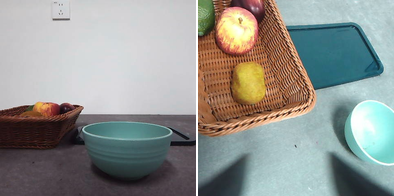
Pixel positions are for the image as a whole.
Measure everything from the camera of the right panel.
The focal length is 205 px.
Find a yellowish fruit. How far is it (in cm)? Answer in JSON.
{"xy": [248, 83], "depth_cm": 31.5}
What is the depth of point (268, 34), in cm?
40.3
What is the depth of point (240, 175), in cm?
9.8
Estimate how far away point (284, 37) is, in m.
0.373
